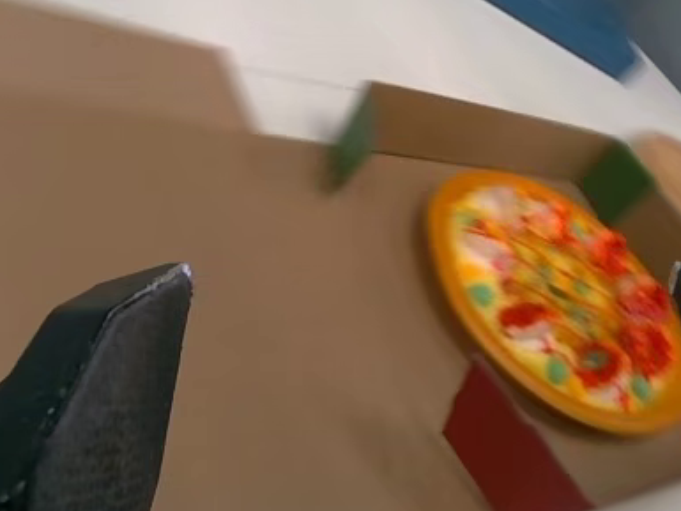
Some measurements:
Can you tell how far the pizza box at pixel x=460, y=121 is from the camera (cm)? 41 cm from the camera.
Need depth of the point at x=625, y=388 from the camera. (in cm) Around 34 cm.
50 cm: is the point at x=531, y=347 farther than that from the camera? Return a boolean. false
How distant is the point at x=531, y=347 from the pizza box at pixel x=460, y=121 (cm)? They're about 15 cm apart.
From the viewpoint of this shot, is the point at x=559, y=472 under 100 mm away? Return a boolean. false
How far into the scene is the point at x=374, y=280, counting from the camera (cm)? 33 cm from the camera.
